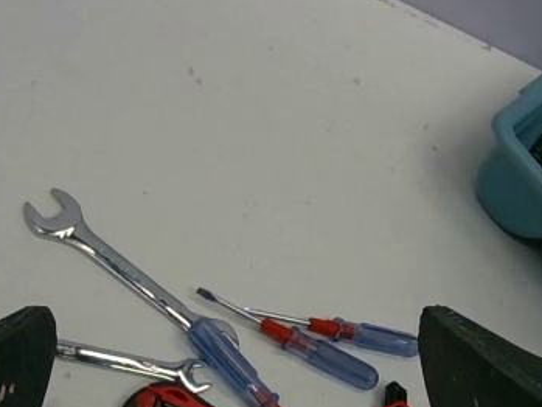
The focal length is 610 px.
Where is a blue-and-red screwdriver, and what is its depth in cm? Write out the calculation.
Pixel: (314, 351)
Edges: (197, 290), (375, 383)
Span in the image = sqrt((375 - 197)^2 + (383 - 290)^2) = 201 px
Actual span ≈ 15.7 cm
Depth = focal length * actual span / span in the image = 610 * 15.7 / 201 = 47.6 cm
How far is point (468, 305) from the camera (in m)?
0.562
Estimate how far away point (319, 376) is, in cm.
46.9
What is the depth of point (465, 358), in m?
0.117
